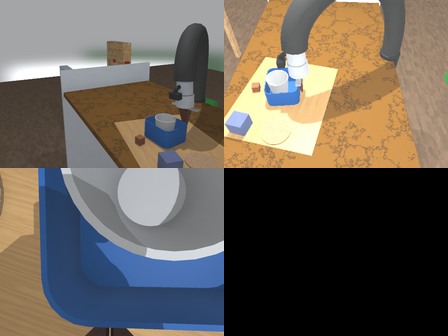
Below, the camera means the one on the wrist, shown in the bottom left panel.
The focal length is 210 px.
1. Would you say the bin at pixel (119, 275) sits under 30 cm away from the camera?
Yes.
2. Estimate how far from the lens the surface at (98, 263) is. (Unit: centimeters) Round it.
About 16 cm.
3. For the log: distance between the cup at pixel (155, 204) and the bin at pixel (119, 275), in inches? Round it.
About 2 in.
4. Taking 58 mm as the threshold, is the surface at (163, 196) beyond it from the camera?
Yes.
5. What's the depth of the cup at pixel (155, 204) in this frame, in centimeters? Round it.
About 14 cm.
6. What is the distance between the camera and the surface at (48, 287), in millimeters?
About 94 mm.
